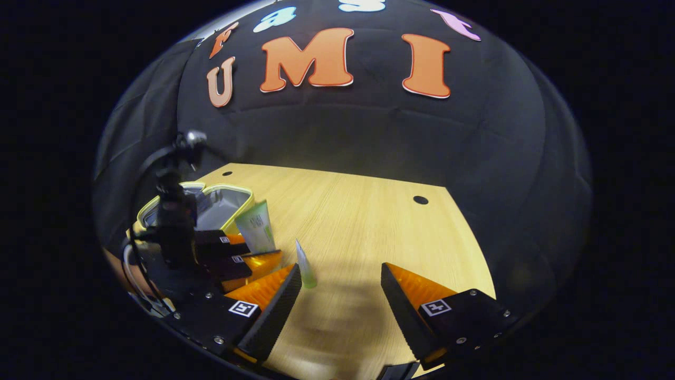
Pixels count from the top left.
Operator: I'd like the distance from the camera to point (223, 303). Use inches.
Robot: Roughly 2.6 inches
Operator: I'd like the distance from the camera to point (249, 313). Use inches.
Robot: Roughly 2.5 inches
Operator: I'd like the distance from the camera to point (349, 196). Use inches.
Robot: Roughly 21.4 inches
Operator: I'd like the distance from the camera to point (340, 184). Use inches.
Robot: Roughly 23.9 inches
